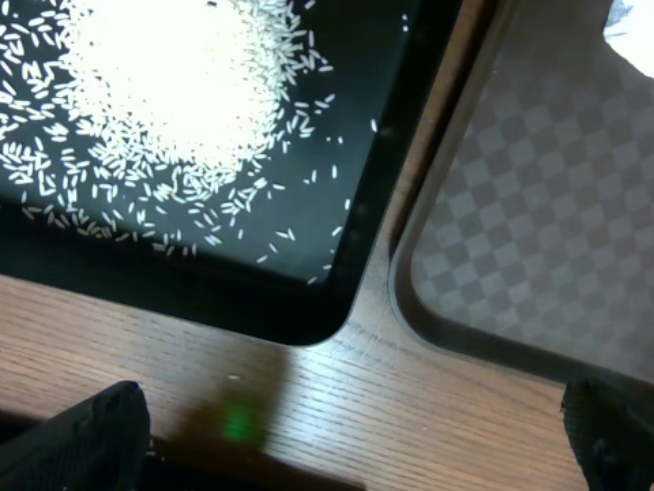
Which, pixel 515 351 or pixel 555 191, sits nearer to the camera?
pixel 555 191

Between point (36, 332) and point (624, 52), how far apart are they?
337 millimetres

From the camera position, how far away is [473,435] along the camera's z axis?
27.9 centimetres

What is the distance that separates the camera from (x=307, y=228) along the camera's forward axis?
0.760 ft

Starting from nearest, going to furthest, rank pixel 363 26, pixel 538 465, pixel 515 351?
pixel 363 26 → pixel 515 351 → pixel 538 465

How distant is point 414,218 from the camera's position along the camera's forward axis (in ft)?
0.736

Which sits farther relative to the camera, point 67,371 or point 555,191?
point 67,371

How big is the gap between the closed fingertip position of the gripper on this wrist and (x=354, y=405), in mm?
187

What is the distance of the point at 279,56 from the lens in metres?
0.202

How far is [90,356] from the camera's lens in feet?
0.851

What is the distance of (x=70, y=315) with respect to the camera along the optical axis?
25.0 centimetres

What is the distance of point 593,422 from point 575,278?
18.1cm

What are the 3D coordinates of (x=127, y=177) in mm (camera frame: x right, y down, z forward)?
(-97, -33, 222)

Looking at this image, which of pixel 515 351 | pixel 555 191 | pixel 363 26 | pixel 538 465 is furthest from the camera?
pixel 538 465

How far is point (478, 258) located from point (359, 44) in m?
0.125

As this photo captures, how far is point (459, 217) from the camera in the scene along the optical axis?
0.748 ft

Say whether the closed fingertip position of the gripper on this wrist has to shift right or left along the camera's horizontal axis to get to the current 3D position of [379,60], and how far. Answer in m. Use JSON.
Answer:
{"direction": "right", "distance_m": 0.020}

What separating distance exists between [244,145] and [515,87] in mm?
133

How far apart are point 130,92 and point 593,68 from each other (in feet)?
0.718

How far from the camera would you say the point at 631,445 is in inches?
2.82

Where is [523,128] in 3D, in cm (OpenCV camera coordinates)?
(9.8, -5.8, 21.3)

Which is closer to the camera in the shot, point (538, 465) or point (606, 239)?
point (606, 239)

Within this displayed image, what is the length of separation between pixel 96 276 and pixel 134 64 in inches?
4.03

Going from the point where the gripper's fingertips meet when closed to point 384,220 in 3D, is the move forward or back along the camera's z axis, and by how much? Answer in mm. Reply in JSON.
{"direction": "forward", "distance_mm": 134}

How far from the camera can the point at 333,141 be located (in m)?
0.216

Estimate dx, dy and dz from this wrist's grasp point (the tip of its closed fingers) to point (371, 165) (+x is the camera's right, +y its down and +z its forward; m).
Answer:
(0.017, -0.074, 0.125)

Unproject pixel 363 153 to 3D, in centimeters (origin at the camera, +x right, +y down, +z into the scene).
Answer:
(1.8, -4.5, 21.9)
